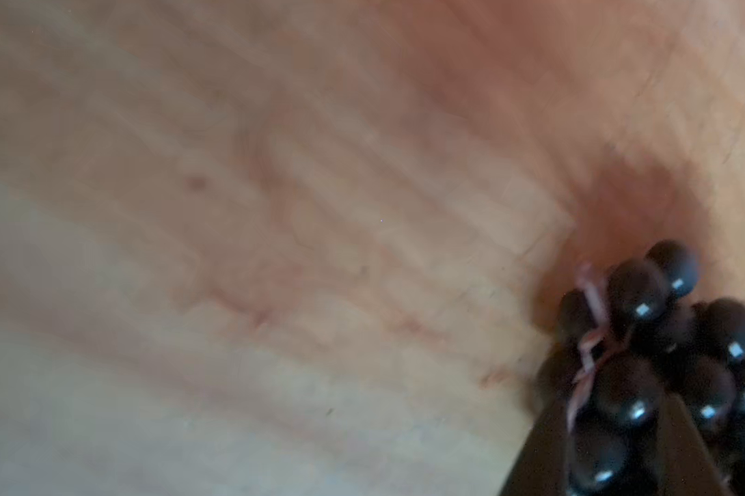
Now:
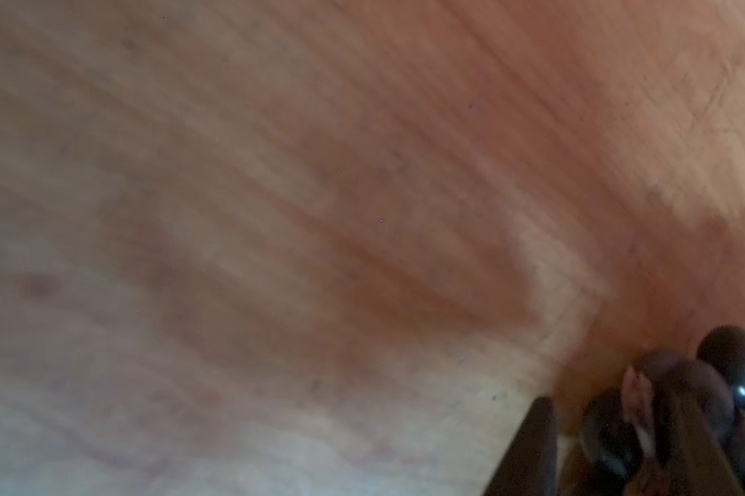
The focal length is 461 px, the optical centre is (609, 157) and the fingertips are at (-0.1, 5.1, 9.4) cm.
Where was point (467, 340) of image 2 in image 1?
[470, 247]
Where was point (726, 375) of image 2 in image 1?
[664, 269]
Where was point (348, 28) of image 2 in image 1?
[385, 22]
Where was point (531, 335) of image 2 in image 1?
[518, 249]
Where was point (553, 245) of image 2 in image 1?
[532, 181]
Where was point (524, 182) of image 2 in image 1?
[508, 133]
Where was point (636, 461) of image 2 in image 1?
[593, 324]
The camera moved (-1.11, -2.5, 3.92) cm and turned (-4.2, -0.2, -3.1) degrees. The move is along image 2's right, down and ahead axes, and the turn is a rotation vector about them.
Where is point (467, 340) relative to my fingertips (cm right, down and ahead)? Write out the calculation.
In image 1: (470, 247)
Lens distortion: small
With the camera's turn undone = (470, 247) rotated by (4.2, 0.2, 3.1) degrees = (470, 205)
Parallax in y = 205 - 340 = -135 px
Pixels from centre = 205 - 157 = 48 px
Depth = (focal length · move down - pixels from centre · move ahead) / parallax = (461 · (-2.5) - 48 · 3.92) / (-135) = (-1152.5 - 188.16) / (-135) = -1340.66 / (-135) = 9.9 cm
Right of the camera ≈ -3.1 cm
Down from the camera ≈ 3.7 cm
Offset = (right, down, depth) - fingertips = (-3.1, 3.7, 9.9) - (-0.1, 5.1, 9.4) = (-3.0, -1.4, 0.5) cm
Between the fingers? maybe
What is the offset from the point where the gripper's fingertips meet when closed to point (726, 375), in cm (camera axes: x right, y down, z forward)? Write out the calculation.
In image 1: (664, 269)
Lens distortion: small
With the camera's turn undone = (664, 269) rotated by (4.2, 0.2, 3.1) degrees = (660, 237)
Parallax in y = 237 - 375 = -138 px
Pixels from centre = 237 - 157 = 80 px
Depth = (focal length · move down - pixels from centre · move ahead) / parallax = (461 · (-2.5) - 80 · 3.92) / (-138) = (-1152.5 - 313.6) / (-138) = -1466.1 / (-138) = 10.6 cm
Right of the camera ≈ 2.7 cm
Down from the camera ≈ 4.7 cm
Offset = (right, down, depth) - fingertips = (2.7, 4.7, 10.6) - (-0.1, 5.1, 9.4) = (2.8, -0.4, 1.2) cm
Between the fingers? maybe
